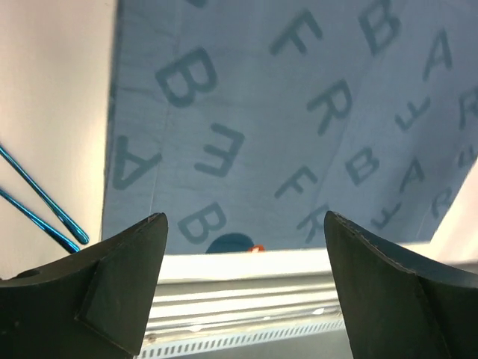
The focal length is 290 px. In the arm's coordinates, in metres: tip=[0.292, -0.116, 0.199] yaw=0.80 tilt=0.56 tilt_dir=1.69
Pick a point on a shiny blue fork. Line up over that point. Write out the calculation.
Shiny blue fork: pixel (73, 228)
Going straight down, the gripper lands at: (181, 128)
Gap right in the image ≈ -0.127 m
Gap up in the image ≈ -0.096 m
Image right, in the arm's axes = (cos(yaw), sin(yaw)) = (cos(0.80), sin(0.80)) = (0.697, 0.717)
Image up, in the arm's axes = (-sin(yaw), cos(yaw)) = (-0.717, 0.697)
Move = gap right · image right + gap up · image up = -0.127 · (0.697, 0.717) + (-0.096) · (-0.717, 0.697) = (-0.020, -0.158) m
Goal = tip + move = (0.292, -0.116) + (-0.020, -0.158) = (0.272, -0.274) m
Distance to move = √((-0.020)² + (-0.158)²) = 0.159 m
Lined up to begin with (within 0.02 m)? 0.159 ≥ 0.02, so no
